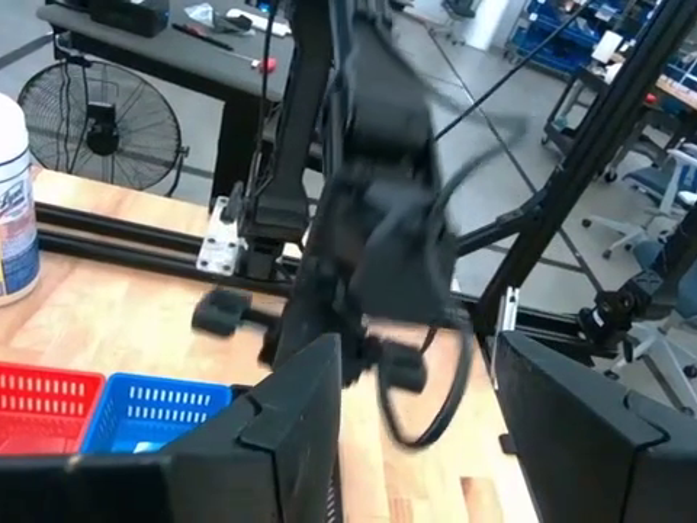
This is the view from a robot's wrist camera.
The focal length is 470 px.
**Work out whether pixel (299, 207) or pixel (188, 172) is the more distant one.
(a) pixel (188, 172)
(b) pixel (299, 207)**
a

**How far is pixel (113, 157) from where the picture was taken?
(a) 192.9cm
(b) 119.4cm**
a

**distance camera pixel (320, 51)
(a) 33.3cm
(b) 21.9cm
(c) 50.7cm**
c

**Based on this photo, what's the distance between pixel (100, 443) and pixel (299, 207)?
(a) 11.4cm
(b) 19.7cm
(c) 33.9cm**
c

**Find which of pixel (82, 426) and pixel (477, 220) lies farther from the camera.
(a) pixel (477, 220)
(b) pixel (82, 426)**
a

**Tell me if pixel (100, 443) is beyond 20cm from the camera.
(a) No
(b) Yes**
b

